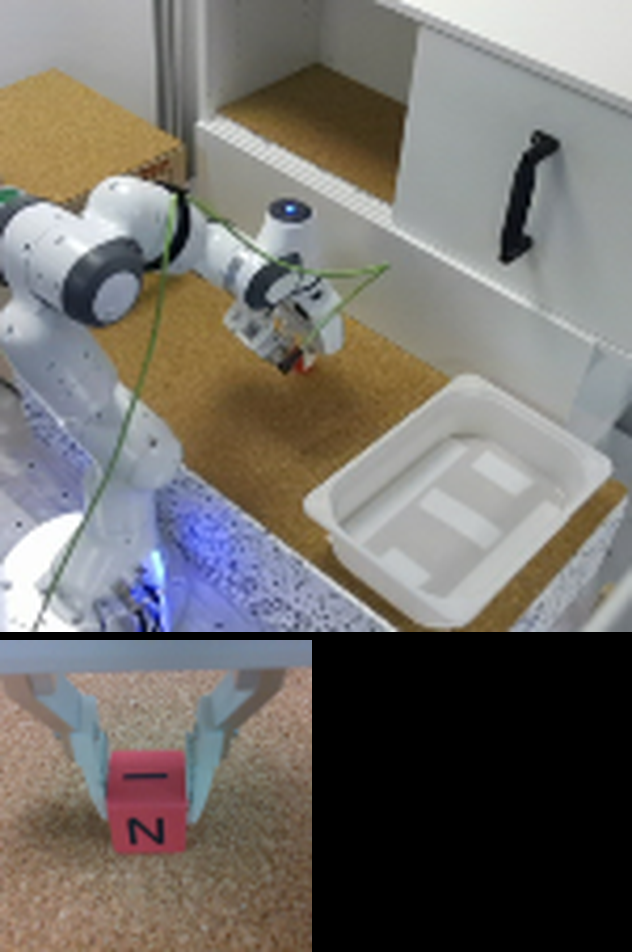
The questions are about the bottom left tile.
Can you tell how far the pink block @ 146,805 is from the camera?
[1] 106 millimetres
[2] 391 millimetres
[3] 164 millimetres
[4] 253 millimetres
[3]
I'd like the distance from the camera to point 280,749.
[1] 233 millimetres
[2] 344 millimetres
[1]
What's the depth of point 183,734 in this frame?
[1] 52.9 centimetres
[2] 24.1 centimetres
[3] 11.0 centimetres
[2]
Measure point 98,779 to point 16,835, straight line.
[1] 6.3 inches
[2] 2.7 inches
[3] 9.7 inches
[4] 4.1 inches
[2]
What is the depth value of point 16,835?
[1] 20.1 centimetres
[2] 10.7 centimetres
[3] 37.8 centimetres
[1]
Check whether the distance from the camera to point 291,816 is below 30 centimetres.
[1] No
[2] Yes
[2]
